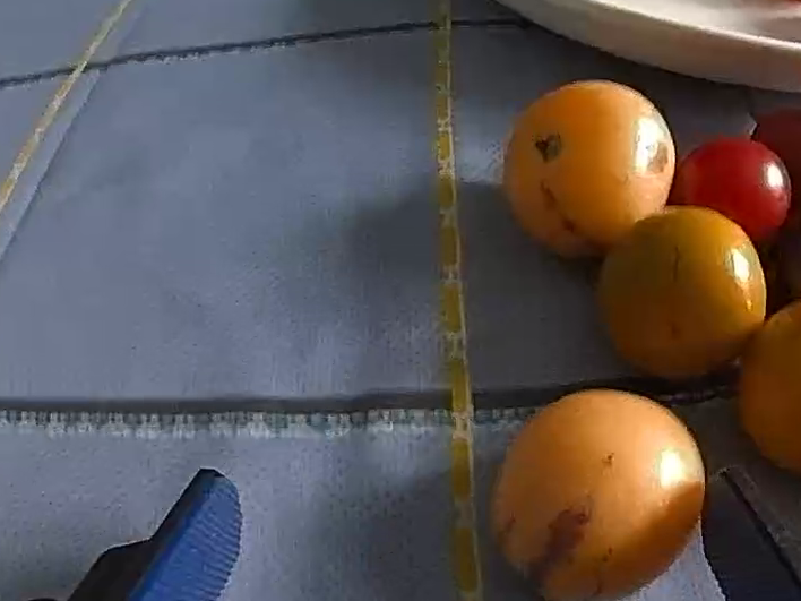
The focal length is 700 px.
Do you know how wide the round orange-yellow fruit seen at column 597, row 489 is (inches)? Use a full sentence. To grasp the round orange-yellow fruit seen at column 597, row 489, the gripper must open about 1.5 in.
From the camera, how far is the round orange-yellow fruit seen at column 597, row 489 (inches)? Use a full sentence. Relative to the camera, the round orange-yellow fruit seen at column 597, row 489 sits at a depth of 4.2 in.
